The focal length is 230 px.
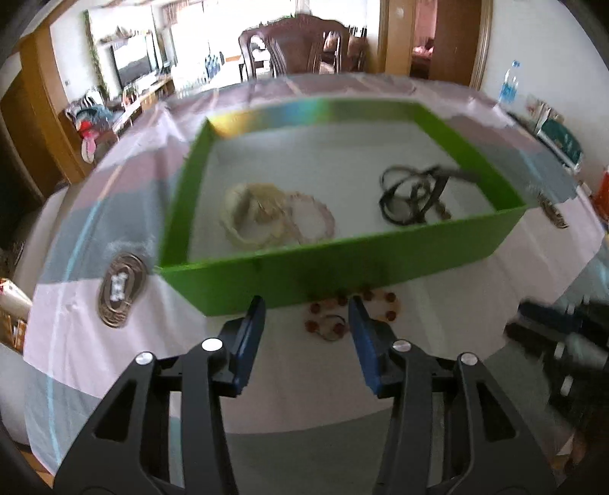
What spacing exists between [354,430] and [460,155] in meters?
0.273

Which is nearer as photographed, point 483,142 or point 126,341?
point 126,341

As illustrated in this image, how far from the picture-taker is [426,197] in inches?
8.97

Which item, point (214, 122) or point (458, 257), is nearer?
point (458, 257)

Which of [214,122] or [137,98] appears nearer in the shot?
[214,122]

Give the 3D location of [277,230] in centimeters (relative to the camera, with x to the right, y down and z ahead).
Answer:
(-2.2, -0.9, 19.4)

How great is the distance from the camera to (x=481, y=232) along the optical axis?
13.8cm

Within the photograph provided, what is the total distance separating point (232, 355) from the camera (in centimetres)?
7.4

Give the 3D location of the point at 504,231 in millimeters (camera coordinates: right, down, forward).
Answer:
(173, -9, 148)

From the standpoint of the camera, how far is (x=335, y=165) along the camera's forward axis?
26.9cm

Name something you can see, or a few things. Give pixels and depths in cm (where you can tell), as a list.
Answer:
- red bead bracelet [339,329]
- green box [343,263]: 13.0 cm

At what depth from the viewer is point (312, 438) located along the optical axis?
0.112 metres

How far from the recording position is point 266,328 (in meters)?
0.161

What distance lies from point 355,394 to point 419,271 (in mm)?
103

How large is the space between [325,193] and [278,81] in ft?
1.654

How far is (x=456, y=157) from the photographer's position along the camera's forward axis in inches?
8.28

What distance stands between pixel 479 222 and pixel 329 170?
178mm

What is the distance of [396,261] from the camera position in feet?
0.467
